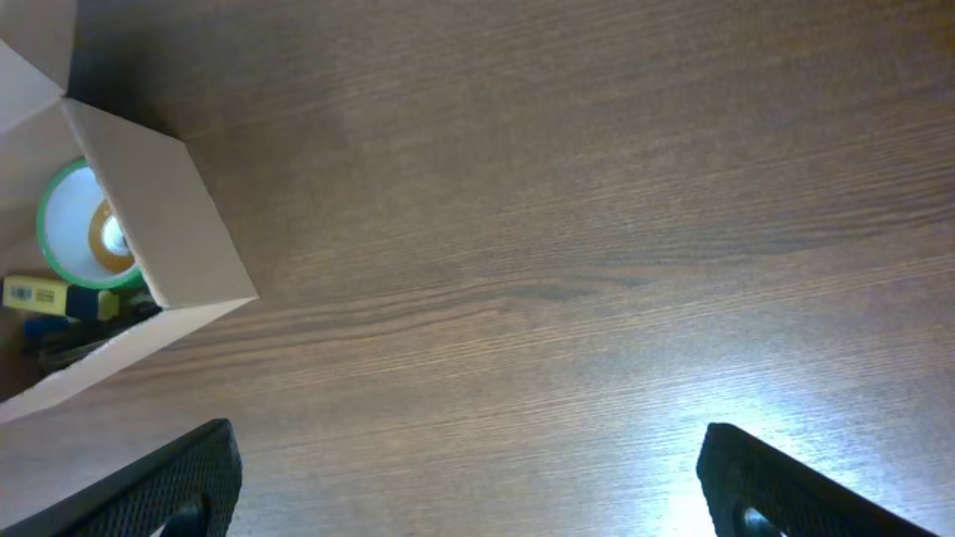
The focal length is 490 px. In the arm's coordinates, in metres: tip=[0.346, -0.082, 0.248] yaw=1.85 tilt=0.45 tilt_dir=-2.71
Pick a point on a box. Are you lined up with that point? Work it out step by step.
Box: pixel (57, 132)
Where the gripper would land: (500, 321)
Error right in the image ≈ -0.277 m
Error up in the image ≈ 0.121 m
Image right, in the arm's axes = (cos(yaw), sin(yaw)) = (cos(1.85), sin(1.85)) = (-0.276, 0.961)
Image up, in the arm's axes = (-sin(yaw), cos(yaw)) = (-0.961, -0.276)
Move = error right × image right + error up × image up = -0.277 × (-0.276, 0.961) + 0.121 × (-0.961, -0.276) = (-0.040, -0.300) m
New position = tip + move = (0.346, -0.082) + (-0.040, -0.300) = (0.306, -0.382) m
Length of the move = √((-0.040)² + (-0.300)²) = 0.303 m
Lined up (within 0.02 m)? 0.303 ≥ 0.02, so no
